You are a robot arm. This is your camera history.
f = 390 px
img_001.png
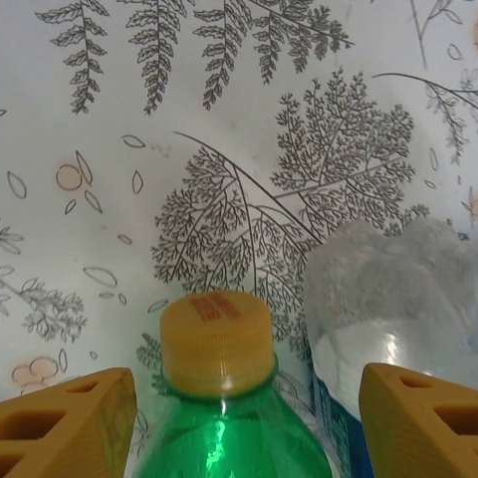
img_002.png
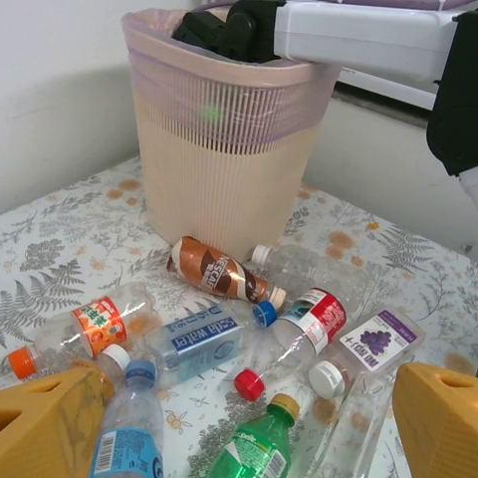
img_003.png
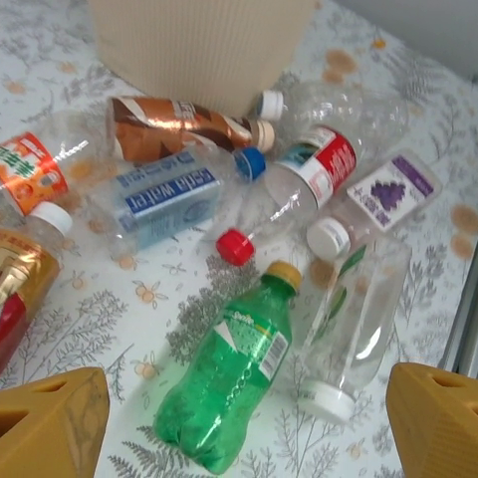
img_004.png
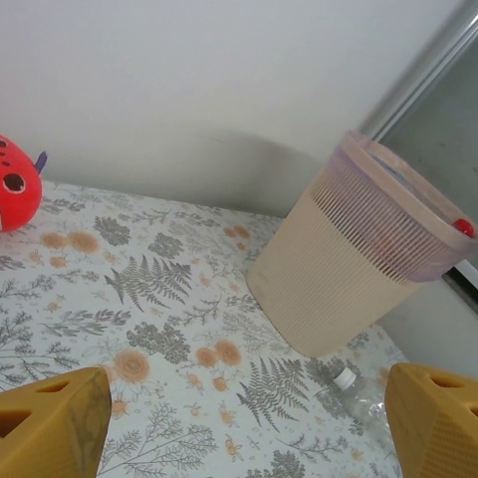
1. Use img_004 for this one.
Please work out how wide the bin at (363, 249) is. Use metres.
I'd say 0.214 metres.
